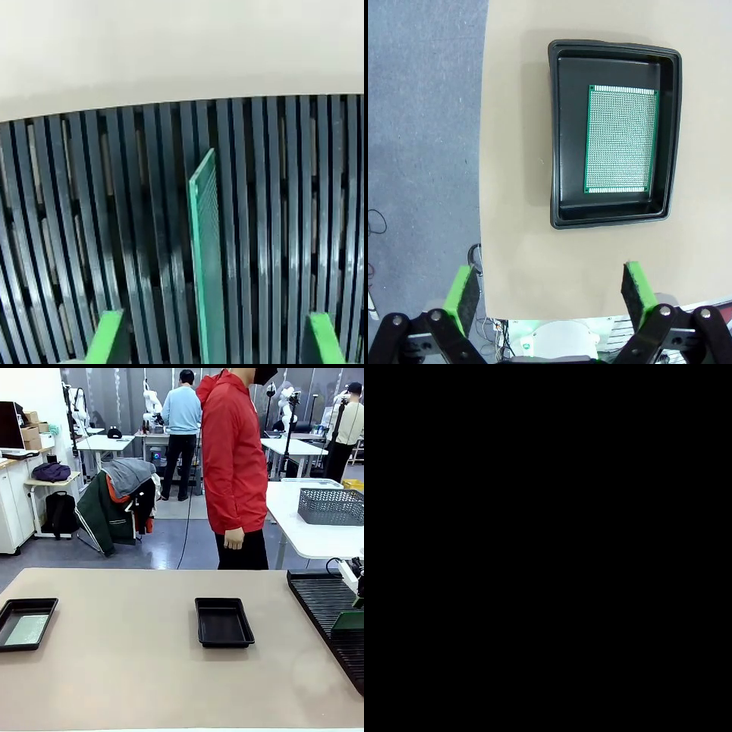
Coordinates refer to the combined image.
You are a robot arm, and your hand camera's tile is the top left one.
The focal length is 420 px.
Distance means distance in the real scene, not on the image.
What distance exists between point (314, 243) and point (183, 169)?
0.08 metres

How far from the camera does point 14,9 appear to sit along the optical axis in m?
0.18

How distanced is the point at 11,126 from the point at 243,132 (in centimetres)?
10.3

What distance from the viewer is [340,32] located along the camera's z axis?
0.20 m

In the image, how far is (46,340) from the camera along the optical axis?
0.617 feet

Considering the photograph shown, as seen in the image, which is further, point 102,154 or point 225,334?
point 225,334

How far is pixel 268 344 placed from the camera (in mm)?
202

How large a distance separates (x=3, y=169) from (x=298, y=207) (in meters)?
0.14

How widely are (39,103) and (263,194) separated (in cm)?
11.5

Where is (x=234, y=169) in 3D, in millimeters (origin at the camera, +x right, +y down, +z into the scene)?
(23, -6, 186)

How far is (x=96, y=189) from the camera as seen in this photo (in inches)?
7.00

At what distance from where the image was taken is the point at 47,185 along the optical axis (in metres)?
0.17

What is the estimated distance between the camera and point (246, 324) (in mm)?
199

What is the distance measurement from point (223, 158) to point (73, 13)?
0.10 m

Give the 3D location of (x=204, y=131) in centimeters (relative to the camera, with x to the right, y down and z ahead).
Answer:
(0.9, -2.2, 17.8)

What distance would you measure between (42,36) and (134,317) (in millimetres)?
143

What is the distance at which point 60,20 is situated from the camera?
0.603 ft

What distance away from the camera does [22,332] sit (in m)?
0.19

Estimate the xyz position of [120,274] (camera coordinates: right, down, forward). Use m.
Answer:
(-0.029, 0.043, 0.190)

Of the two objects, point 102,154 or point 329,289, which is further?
point 329,289
